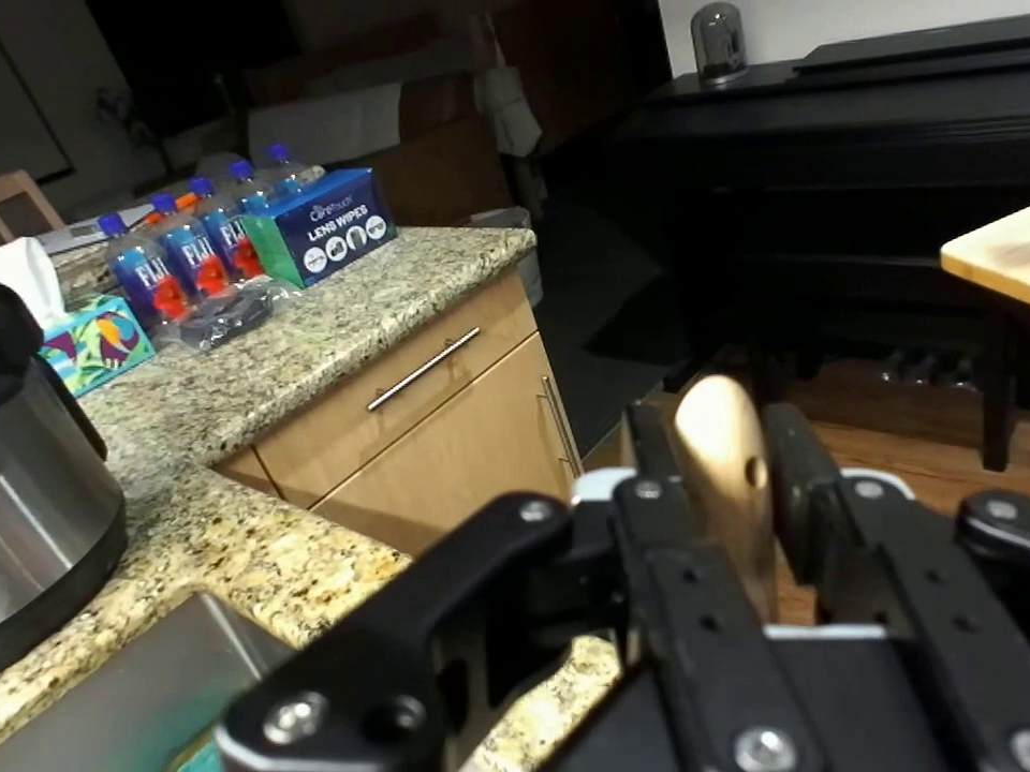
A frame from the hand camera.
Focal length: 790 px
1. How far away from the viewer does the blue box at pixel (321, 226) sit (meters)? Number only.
1.155
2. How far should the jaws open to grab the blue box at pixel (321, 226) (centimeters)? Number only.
11.9
